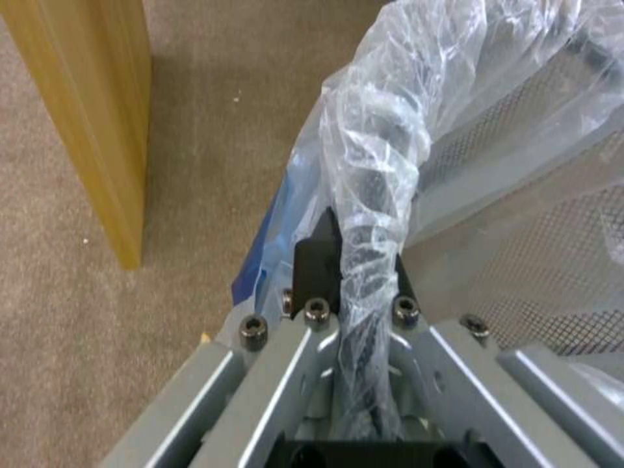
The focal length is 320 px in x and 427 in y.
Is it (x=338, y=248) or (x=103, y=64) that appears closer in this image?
(x=338, y=248)

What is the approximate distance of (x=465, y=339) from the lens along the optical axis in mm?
84

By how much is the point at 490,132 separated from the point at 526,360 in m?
0.130

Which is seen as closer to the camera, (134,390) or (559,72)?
(559,72)

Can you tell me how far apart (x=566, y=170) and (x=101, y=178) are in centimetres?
40.7

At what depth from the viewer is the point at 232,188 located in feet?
1.786

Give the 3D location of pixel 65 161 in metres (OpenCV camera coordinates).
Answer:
(-0.394, -0.088, 0.503)

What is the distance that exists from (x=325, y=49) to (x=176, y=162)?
41.8 centimetres

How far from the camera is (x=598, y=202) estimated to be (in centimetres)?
18.2

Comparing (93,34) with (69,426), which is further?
(69,426)

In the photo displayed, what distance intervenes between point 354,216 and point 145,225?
0.459m

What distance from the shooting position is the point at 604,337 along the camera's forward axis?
0.619 ft

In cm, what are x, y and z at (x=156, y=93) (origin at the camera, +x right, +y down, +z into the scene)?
(-29.4, -20.1, 59.9)

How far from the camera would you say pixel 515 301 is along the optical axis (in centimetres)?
22.0

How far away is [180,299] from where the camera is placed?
0.451m

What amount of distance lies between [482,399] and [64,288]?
51.5 cm

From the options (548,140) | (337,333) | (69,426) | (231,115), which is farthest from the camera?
(231,115)

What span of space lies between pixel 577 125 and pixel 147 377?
1.512 feet

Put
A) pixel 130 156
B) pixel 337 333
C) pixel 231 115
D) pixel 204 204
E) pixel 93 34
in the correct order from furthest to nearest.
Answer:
pixel 231 115
pixel 204 204
pixel 130 156
pixel 93 34
pixel 337 333

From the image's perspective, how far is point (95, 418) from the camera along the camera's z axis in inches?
14.68

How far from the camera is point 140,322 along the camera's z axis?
0.427m

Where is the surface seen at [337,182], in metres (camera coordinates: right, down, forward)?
(0.011, -0.015, 0.124)

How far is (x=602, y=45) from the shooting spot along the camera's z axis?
0.470ft
